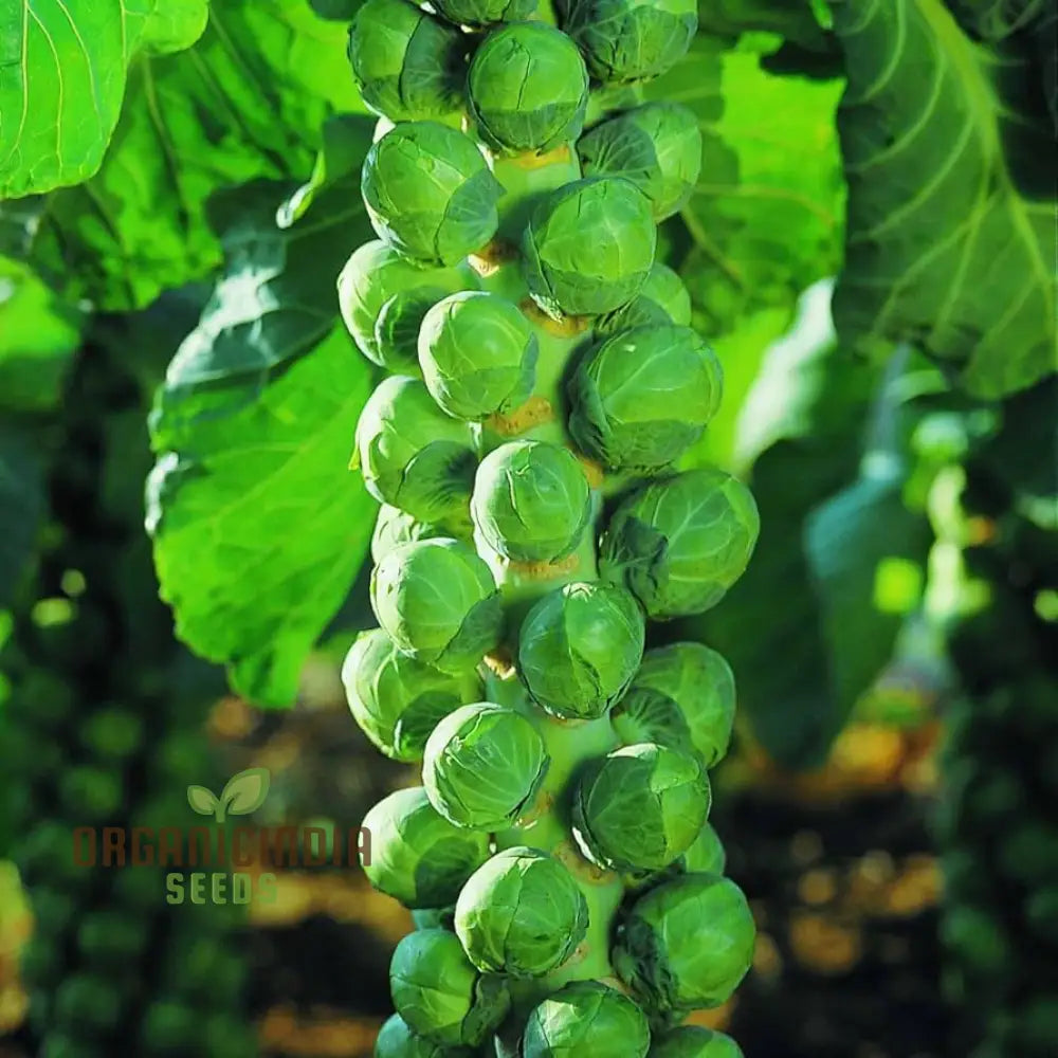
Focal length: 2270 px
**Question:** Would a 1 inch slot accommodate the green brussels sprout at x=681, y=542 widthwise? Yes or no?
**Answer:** No

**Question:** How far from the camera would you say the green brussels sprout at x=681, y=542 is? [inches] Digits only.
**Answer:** 20

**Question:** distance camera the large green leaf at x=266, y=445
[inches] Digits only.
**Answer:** 26

